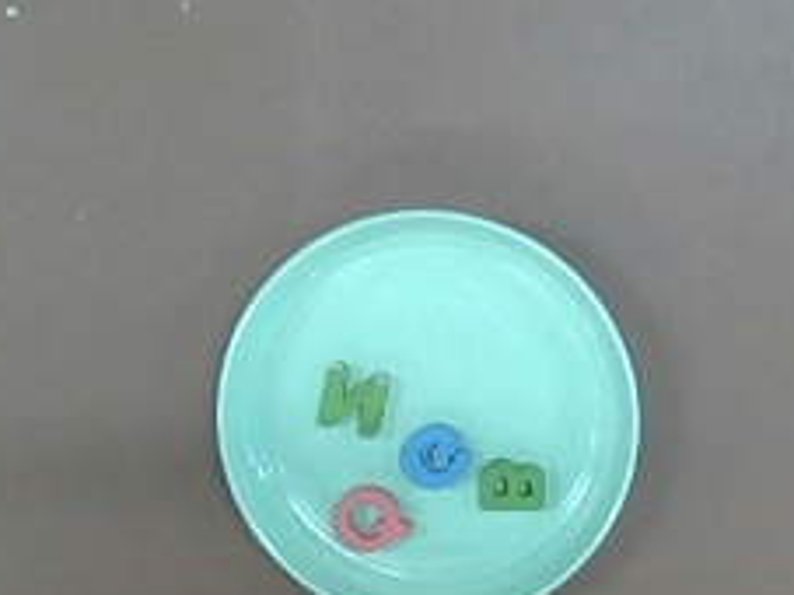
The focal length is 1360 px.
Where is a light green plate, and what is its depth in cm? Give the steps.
Location: (431, 418)
Edges: (218, 420), (638, 420)
Size in pixels = 638 - 218 = 420 px
Physical size ≈ 19.9 cm
Distance from the camera = focal length · physical size / size in pixels = 1360 · 19.9 / 420 = 64.4 cm
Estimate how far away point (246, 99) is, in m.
0.634
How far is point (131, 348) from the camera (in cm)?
65.8
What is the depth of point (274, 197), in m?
0.643
